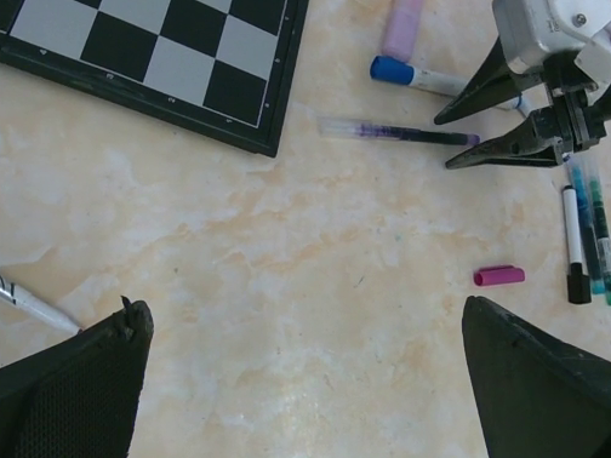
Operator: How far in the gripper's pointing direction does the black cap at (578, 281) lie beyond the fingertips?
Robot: Around 16.8 centimetres to go.
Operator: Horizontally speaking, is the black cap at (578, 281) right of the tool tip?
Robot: Yes
